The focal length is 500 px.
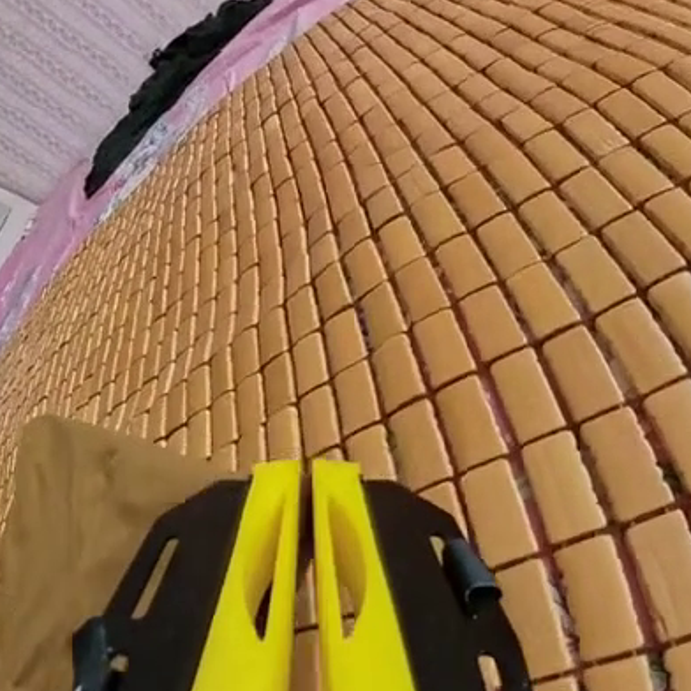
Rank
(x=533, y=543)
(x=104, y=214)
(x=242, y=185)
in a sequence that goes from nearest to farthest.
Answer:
(x=533, y=543)
(x=242, y=185)
(x=104, y=214)

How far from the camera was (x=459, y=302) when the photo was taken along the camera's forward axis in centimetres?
24.0

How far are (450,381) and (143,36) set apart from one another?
75.18 inches

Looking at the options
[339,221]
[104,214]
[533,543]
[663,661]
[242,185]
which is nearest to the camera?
[663,661]

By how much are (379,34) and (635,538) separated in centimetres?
55.5

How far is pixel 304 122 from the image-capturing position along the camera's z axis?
49.0 centimetres

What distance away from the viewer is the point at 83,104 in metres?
1.668

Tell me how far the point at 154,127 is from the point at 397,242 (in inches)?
39.50

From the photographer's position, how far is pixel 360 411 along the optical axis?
0.241 meters

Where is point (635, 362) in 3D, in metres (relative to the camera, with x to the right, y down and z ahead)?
(0.111, 0.002, 0.175)

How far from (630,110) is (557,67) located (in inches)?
3.14

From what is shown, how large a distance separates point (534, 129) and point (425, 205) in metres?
0.081

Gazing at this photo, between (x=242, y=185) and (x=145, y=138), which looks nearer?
(x=242, y=185)

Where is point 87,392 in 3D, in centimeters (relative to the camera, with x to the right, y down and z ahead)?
(-28.1, 4.1, 49.6)

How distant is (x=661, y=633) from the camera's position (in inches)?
4.71

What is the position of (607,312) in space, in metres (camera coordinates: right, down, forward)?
(0.108, -0.017, 0.193)

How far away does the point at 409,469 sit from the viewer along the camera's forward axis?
0.206 metres

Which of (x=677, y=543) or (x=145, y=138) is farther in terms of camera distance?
(x=145, y=138)

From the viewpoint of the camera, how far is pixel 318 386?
270 mm

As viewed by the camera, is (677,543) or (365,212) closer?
(677,543)

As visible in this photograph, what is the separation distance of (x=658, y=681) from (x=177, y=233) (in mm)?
572

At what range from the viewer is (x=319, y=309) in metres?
0.306

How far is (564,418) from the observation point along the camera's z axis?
0.179 m
